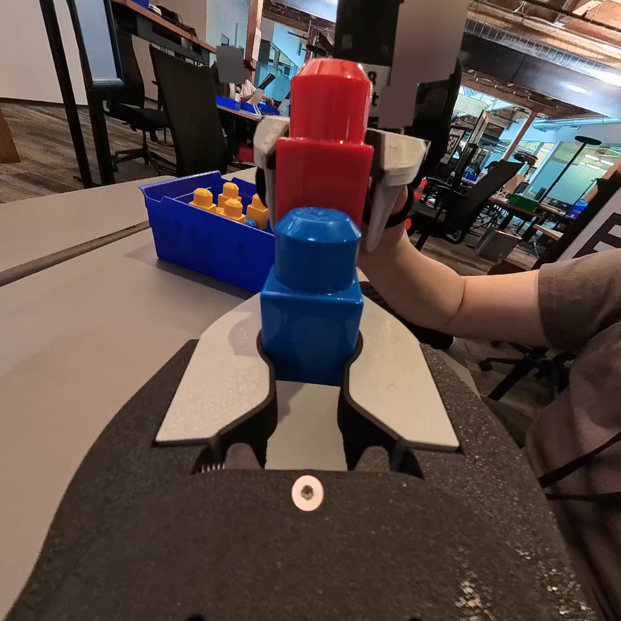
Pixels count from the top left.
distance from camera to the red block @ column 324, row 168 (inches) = 3.4
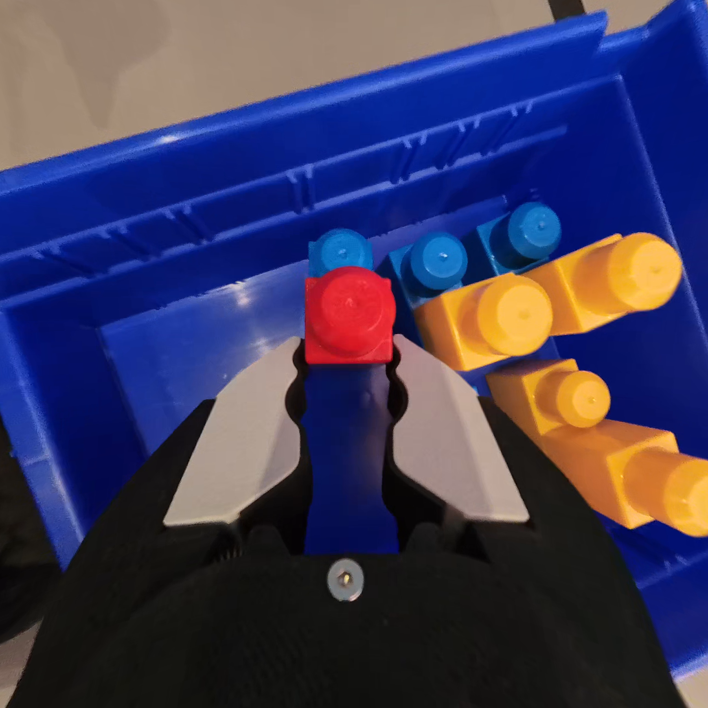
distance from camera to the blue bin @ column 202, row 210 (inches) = 4.7
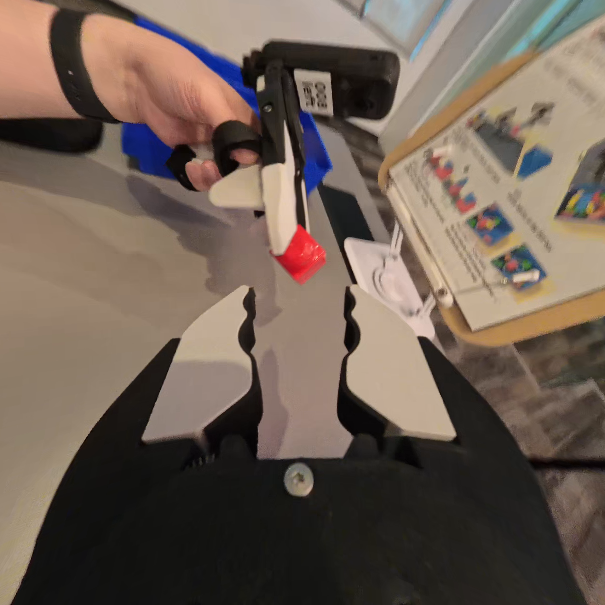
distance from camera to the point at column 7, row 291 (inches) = 9.1
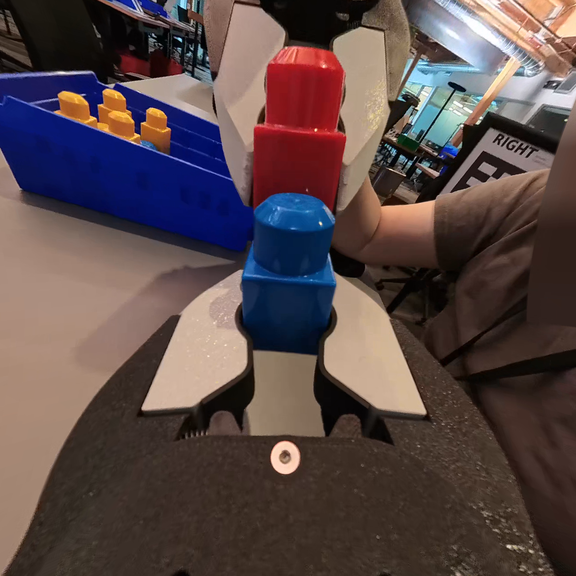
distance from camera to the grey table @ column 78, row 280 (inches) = 9.0
